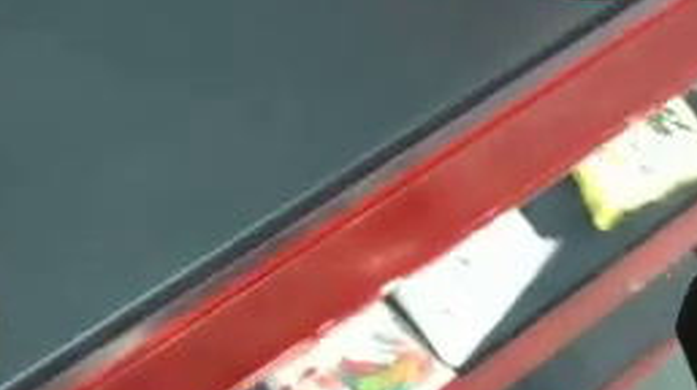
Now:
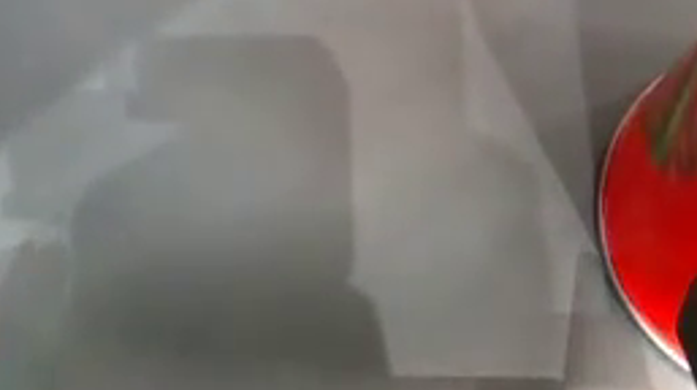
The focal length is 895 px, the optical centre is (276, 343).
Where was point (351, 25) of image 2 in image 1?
out of view
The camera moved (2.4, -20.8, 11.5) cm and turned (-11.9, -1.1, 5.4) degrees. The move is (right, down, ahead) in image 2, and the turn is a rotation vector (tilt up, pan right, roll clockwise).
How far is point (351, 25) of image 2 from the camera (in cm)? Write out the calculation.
Match in image 1: out of view, so can't triangulate
Estimated depth ~ 17.9 cm
